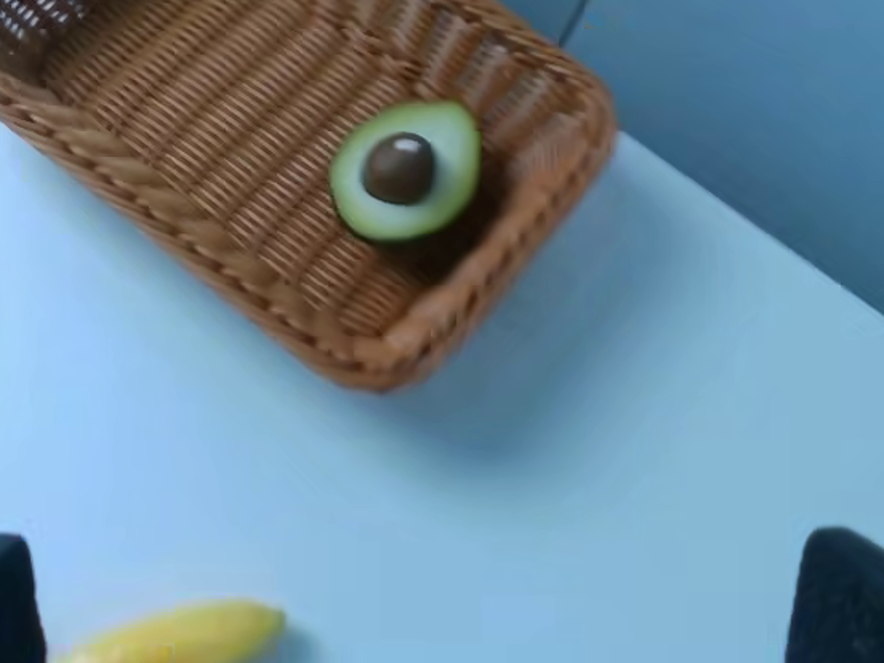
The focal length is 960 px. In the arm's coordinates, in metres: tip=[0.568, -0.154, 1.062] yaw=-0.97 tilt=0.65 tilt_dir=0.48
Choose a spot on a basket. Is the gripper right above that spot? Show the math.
Basket: at (192, 66)
Spot straight below the gripper: (321, 565)
Error right in the image ~ -0.070 m
Error up in the image ~ 0.254 m
Image right, in the arm's axes = (cos(yaw), sin(yaw)) = (cos(-0.97), sin(-0.97)) = (0.565, -0.825)
Image up, in the arm's axes = (-sin(yaw), cos(yaw)) = (0.825, 0.565)
Move = error right * image right + error up * image up = -0.070 * (0.565, -0.825) + 0.254 * (0.825, 0.565) = (0.170, 0.201) m
Target = tip + move = (0.568, -0.154) + (0.170, 0.201) = (0.738, 0.047) m
Length of the move = sqrt(0.170**2 + 0.201**2) = 0.263 m
Lined up (within 0.02 m)? 0.263 >= 0.02, so no
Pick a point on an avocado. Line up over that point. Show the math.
Avocado: at (405, 167)
Spot straight below the gripper: (321, 565)
Error right in the image ~ 0.035 m
Error up in the image ~ 0.177 m
Image right, in the arm's axes = (cos(yaw), sin(yaw)) = (cos(-0.97), sin(-0.97)) = (0.565, -0.825)
Image up, in the arm's axes = (-sin(yaw), cos(yaw)) = (0.825, 0.565)
Move = error right * image right + error up * image up = 0.035 * (0.565, -0.825) + 0.177 * (0.825, 0.565) = (0.166, 0.071) m
Target = tip + move = (0.568, -0.154) + (0.166, 0.071) = (0.734, -0.083) m
Length of the move = sqrt(0.166**2 + 0.071**2) = 0.181 m
Lined up to begin with (within 0.02 m)? 0.181 >= 0.02, so no
